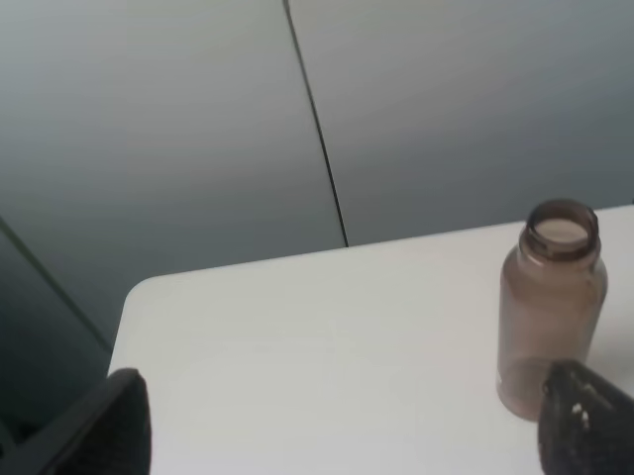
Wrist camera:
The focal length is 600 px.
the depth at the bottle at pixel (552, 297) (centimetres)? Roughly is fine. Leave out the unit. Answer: 37
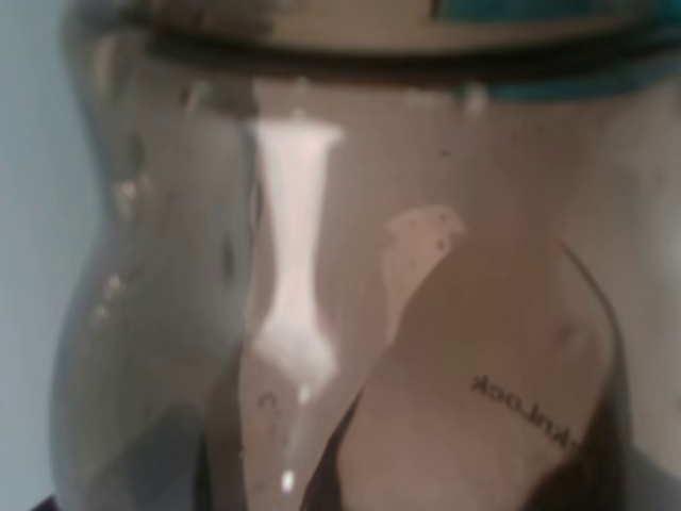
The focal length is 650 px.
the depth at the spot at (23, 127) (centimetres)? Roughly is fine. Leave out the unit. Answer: 34
